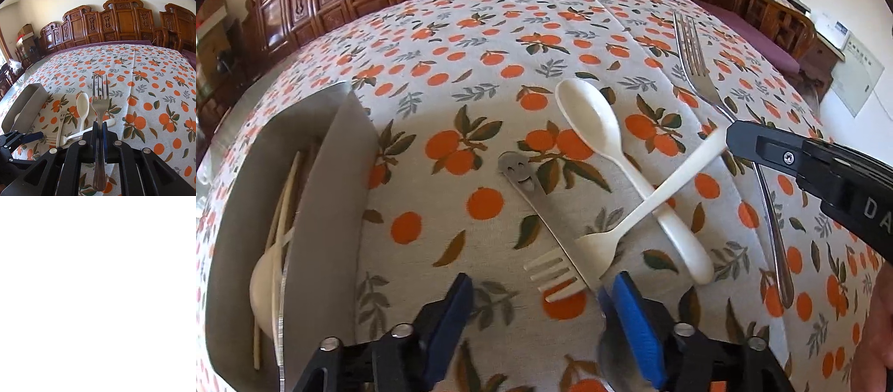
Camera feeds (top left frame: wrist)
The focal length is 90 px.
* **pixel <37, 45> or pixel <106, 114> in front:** Pixel <106, 114>.
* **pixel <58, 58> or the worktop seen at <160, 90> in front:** The worktop seen at <160, 90>.
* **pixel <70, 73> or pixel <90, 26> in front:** Pixel <70, 73>.
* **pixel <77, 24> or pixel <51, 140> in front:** Pixel <51, 140>.
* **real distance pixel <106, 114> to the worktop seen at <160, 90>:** 154mm.
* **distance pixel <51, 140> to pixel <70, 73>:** 273mm.
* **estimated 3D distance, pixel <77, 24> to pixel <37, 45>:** 1140mm.
